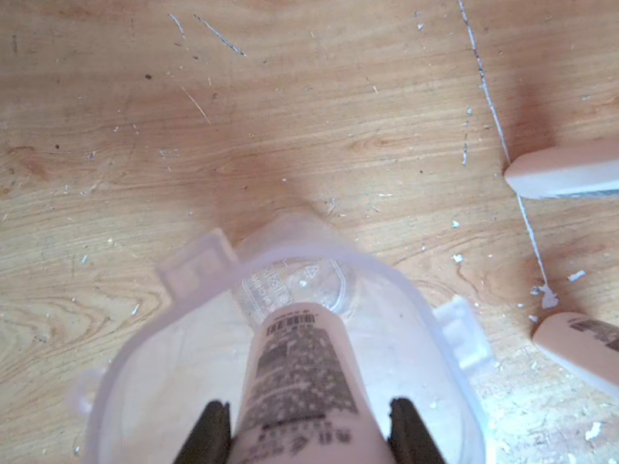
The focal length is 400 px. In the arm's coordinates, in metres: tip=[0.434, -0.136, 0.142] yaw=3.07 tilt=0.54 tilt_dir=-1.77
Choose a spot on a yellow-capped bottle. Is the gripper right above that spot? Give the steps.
Yellow-capped bottle: at (297, 382)
Going straight down, the gripper lands at: (314, 421)
Gap right in the image ~ -0.005 m
Gap up in the image ~ 0.012 m
Image right, in the arm's axes = (cos(yaw), sin(yaw)) = (cos(3.07), sin(3.07)) = (-0.997, 0.072)
Image up, in the arm's axes = (-sin(yaw), cos(yaw)) = (-0.072, -0.997)
Move = gap right * image right + gap up * image up = -0.005 * (-0.997, 0.072) + 0.012 * (-0.072, -0.997) = (0.004, -0.012) m
New position = tip + move = (0.434, -0.136) + (0.004, -0.012) = (0.438, -0.148) m
Length of the move = sqrt(0.004**2 + (-0.012)**2) = 0.013 m
Lined up (within 0.02 m)? 0.013 < 0.02, so yes
